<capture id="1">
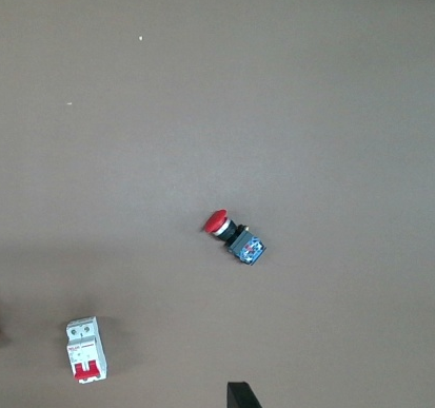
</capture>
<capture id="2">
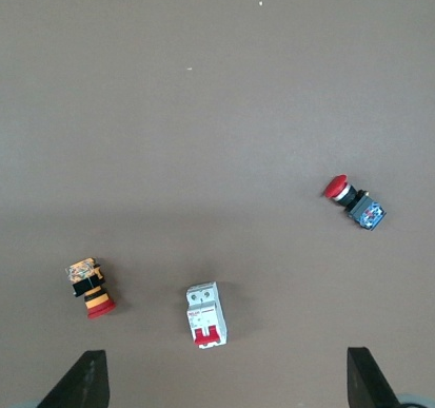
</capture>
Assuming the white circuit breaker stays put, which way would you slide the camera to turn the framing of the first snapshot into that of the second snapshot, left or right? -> left
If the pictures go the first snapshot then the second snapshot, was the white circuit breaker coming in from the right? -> no
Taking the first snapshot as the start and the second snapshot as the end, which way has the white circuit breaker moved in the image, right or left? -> right
